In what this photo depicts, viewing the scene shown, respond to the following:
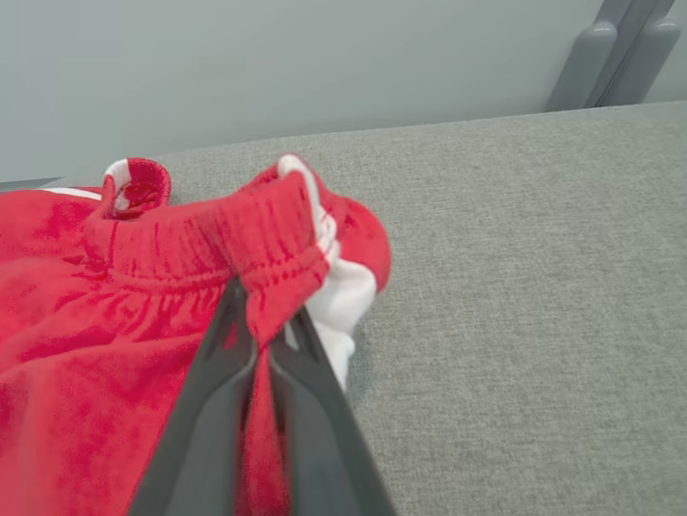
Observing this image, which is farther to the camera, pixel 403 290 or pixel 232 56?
pixel 232 56

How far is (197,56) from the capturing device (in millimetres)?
487

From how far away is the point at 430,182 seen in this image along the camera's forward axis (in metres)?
0.250

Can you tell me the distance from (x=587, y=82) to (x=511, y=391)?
0.504 meters

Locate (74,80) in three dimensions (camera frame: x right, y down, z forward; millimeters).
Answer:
(-303, -205, 487)

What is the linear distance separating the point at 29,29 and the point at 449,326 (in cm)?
50.6

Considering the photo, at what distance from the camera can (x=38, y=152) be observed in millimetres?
566

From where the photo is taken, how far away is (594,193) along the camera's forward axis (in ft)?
0.810

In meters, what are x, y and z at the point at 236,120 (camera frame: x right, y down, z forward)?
(-0.130, -0.170, 0.564)

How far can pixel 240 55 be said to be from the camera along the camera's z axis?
0.495 metres

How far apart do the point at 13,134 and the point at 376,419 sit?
603 mm

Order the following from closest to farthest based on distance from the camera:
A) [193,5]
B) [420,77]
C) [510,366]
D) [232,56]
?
[510,366] < [193,5] < [232,56] < [420,77]

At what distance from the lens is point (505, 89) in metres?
0.578

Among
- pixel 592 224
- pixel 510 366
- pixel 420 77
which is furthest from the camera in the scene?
pixel 420 77

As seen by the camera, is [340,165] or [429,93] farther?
[429,93]

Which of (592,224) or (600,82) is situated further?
(600,82)

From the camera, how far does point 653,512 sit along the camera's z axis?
16.8cm

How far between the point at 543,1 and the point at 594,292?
1.294 ft

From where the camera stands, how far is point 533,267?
219mm

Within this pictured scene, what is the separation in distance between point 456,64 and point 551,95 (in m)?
0.129

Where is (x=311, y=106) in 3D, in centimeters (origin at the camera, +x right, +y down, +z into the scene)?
(-3.9, -18.0, 56.3)

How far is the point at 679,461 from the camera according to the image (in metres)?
0.177

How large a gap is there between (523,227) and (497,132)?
7.0 cm
